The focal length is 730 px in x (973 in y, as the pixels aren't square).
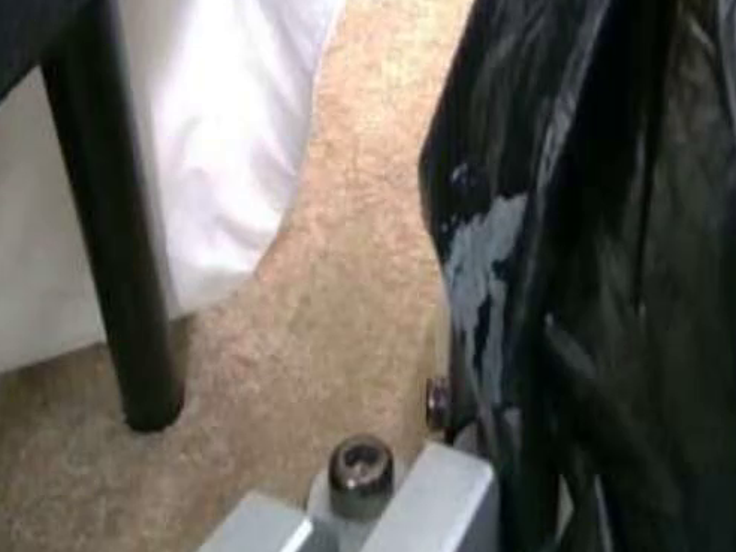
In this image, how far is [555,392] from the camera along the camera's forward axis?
0.089 metres

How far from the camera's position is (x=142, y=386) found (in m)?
0.335

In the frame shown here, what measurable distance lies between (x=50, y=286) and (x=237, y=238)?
0.257ft

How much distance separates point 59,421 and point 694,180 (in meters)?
0.333

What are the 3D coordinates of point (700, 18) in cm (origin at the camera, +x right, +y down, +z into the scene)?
(3.5, -2.0, 7.1)

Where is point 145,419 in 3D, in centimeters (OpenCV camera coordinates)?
(-9.7, 4.8, 34.7)

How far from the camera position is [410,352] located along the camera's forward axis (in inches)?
14.85

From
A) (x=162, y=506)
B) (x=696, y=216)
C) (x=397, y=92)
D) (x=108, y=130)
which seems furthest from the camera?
(x=397, y=92)

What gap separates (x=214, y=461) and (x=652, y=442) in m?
0.288

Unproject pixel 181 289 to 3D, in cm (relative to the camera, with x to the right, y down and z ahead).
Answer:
(-7.9, 0.4, 33.6)

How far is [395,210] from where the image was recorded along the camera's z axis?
1.386 feet

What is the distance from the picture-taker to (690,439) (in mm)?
77

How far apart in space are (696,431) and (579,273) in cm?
1.9

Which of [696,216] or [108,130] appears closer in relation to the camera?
[696,216]

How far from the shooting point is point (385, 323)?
0.385m

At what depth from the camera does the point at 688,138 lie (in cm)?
7.2

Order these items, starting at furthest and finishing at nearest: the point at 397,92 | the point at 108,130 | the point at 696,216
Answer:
the point at 397,92, the point at 108,130, the point at 696,216

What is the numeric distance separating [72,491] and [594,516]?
296 millimetres

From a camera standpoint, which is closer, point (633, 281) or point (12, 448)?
point (633, 281)

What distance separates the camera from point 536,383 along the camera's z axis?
0.295 ft

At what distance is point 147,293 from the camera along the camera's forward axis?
30.9cm

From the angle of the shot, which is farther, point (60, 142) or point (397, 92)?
point (397, 92)

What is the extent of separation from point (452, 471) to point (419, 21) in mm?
442
